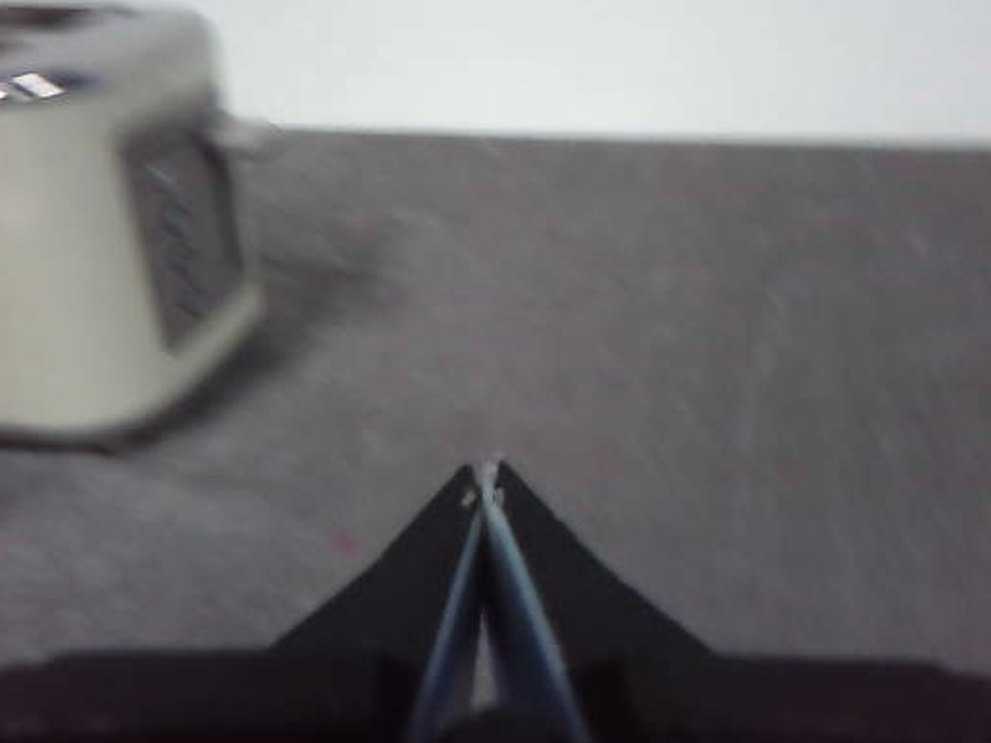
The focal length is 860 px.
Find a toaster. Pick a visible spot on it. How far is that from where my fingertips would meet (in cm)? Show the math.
Where the fingertips would meet: at (491, 526), depth: about 12.3 cm
Toaster: at (56, 264), depth: about 35.1 cm
Forward = object depth - fingertip depth = 35.1 - 12.3 = 22.8 cm
Right of the fingertips: about -17.3 cm
Down from the fingertips: about -5.1 cm
Total distance = sqrt(forward^2 + right^2 + down^2) = sqrt(22.8^2 + (-17.3)^2 + (-5.1)^2) = 29.1 cm
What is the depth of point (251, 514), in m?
0.371
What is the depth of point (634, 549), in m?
0.345
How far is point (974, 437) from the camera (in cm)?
39.5
